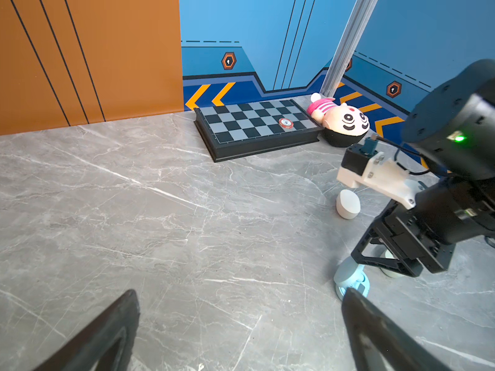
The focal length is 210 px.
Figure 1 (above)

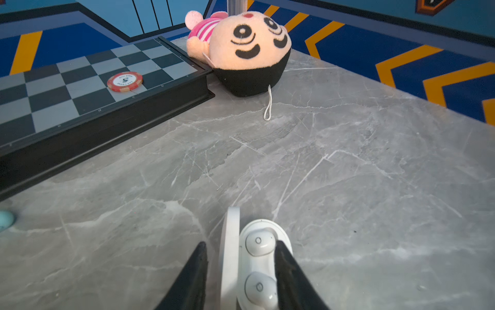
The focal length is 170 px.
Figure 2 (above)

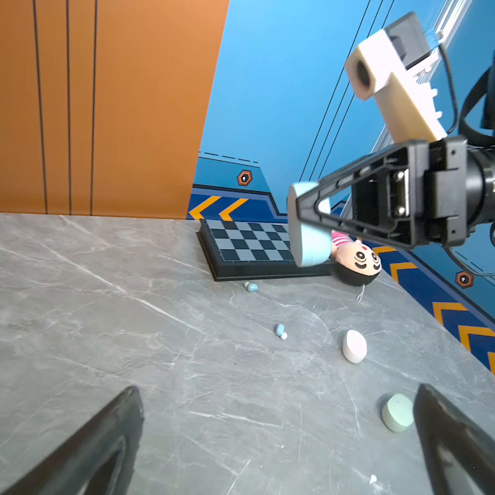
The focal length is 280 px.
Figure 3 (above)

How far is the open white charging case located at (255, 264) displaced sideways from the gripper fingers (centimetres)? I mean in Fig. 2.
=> 1.1 centimeters to the right
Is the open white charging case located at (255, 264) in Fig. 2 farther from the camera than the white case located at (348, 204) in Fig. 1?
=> No
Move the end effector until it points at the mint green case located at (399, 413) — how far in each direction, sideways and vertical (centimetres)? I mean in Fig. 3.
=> 18.8 centimeters to the right, then 32.3 centimeters down
